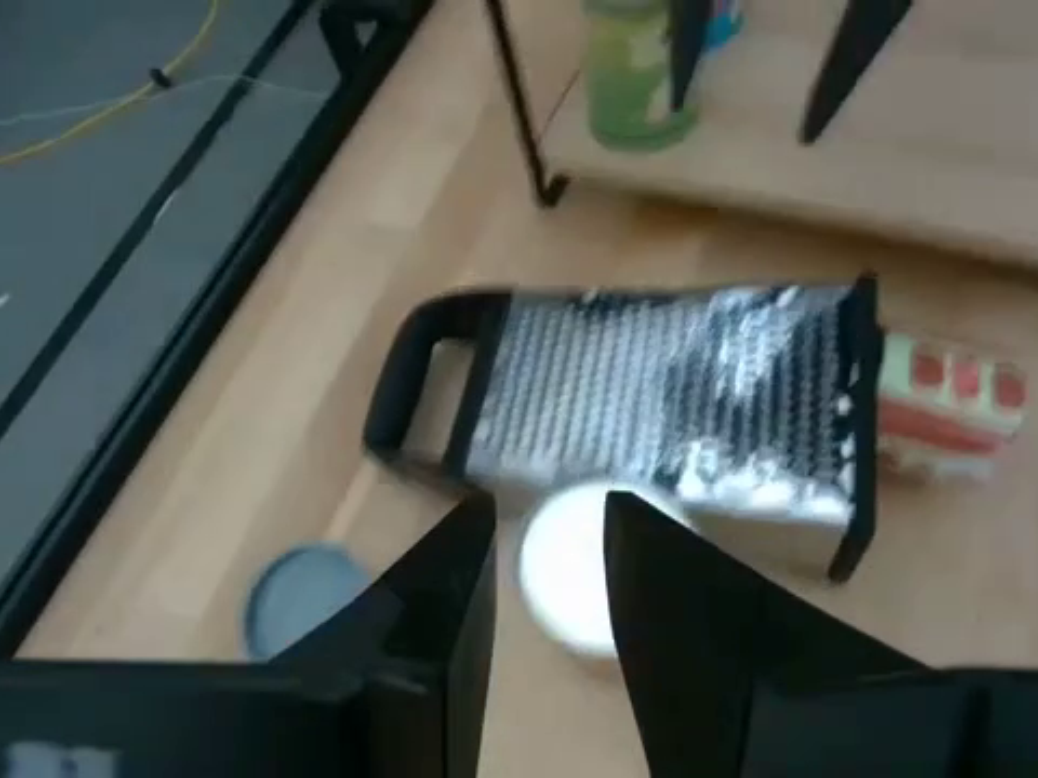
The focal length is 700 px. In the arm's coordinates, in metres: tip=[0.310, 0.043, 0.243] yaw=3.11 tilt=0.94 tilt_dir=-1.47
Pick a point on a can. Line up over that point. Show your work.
Can: at (567, 567)
Where the gripper would land: (603, 737)
Offset right in the picture ≈ -0.005 m
Offset up in the picture ≈ 0.047 m
Picture right, in the arm's axes = (cos(yaw), sin(yaw)) = (cos(3.11), sin(3.11)) = (-1.000, 0.032)
Picture up, in the arm's axes = (-sin(yaw), cos(yaw)) = (-0.032, -1.000)
Move = offset right × picture right + offset up × picture up = -0.005 × (-1.000, 0.032) + 0.047 × (-0.032, -1.000) = (0.003, -0.047) m
New position = tip + move = (0.310, 0.043) + (0.003, -0.047) = (0.313, -0.004) m
Distance to move = √(0.003² + (-0.047)²) = 0.047 m
Lined up before the move (within 0.02 m)? 0.047 ≥ 0.02, so no
